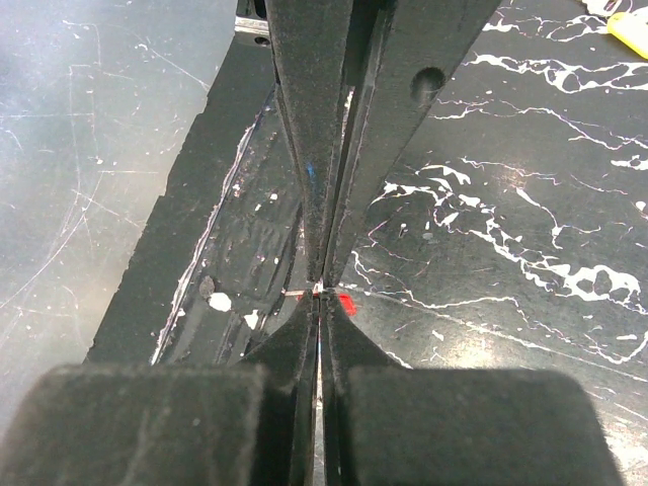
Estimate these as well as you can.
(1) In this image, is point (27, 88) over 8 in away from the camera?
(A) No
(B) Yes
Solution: B
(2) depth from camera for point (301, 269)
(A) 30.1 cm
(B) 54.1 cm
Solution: A
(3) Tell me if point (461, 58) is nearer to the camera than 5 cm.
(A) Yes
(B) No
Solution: B
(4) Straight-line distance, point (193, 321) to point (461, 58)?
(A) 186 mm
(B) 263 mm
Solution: B
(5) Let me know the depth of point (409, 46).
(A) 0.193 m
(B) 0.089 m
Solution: B
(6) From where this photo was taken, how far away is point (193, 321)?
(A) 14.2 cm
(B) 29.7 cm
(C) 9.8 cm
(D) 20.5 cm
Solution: B
